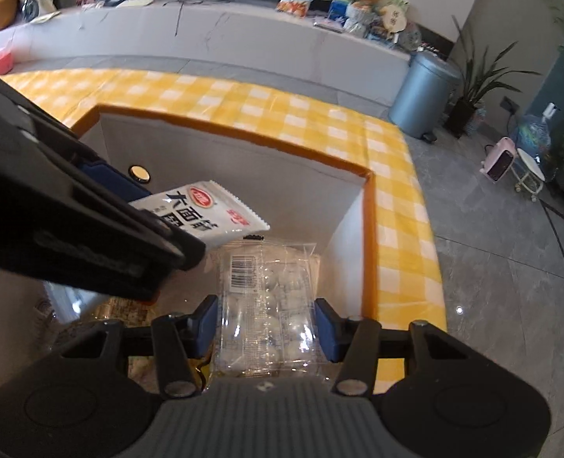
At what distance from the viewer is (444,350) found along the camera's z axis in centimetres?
7.3

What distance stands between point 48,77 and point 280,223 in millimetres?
568

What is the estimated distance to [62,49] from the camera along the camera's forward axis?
3.794 feet

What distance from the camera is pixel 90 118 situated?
0.172 metres

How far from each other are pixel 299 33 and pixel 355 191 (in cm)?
133.0

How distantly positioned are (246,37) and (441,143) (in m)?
1.152

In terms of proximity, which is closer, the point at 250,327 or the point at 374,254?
the point at 250,327

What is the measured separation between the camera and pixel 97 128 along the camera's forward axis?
183 mm

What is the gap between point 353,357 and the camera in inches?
2.84

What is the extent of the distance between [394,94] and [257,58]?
0.723 metres

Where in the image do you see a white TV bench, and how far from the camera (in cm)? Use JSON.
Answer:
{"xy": [213, 29], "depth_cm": 117.5}

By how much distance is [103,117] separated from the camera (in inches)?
7.08

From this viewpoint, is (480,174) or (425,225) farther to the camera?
(480,174)

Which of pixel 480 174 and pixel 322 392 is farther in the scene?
pixel 480 174

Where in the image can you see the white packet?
(205, 212)

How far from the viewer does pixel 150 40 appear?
1196 mm

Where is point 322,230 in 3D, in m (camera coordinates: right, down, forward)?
(0.034, 0.001, 0.241)

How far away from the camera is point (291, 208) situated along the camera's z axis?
229 millimetres

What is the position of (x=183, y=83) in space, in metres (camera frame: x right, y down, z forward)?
(-0.156, -0.238, 0.416)
